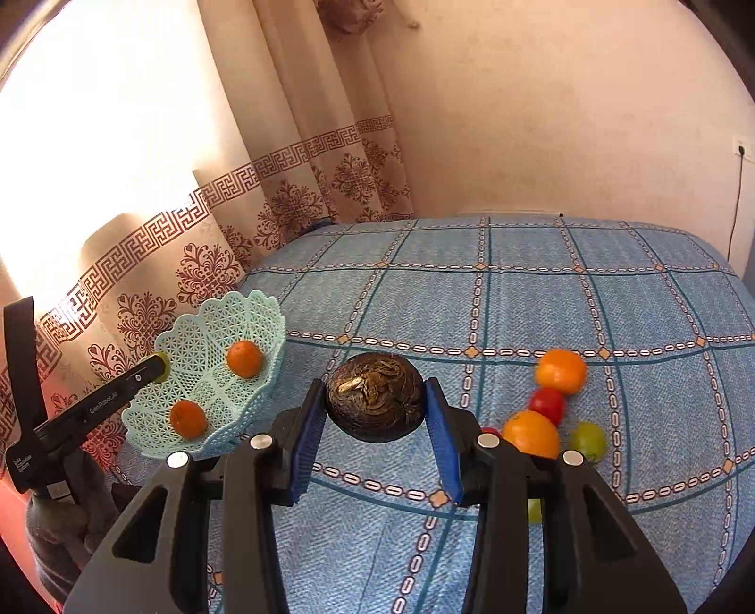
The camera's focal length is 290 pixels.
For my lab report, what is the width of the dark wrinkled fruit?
37 mm
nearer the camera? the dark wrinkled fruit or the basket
The dark wrinkled fruit
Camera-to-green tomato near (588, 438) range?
135 mm
